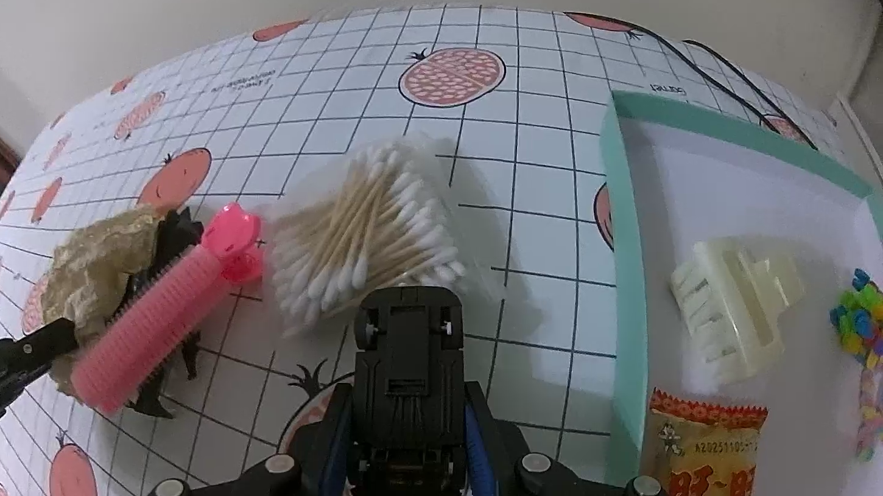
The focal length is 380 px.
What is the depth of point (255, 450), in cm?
13.4
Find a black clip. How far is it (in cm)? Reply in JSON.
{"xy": [174, 232], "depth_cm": 16.3}
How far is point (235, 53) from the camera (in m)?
0.28
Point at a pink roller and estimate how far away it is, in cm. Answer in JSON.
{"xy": [153, 324], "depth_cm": 12.3}
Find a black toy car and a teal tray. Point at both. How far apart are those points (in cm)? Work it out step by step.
Black toy car: at (408, 354), depth ≈ 10.8 cm
Teal tray: at (625, 293), depth ≈ 11.9 cm
Difference across the image ≈ 8.1 cm
Depth difference = 11.9 − 10.8 = 1.1 cm
Distance = √(difference across the image² + depth difference²) = √(8.1² + 1.1²) = 8.2 cm
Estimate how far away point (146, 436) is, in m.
0.14
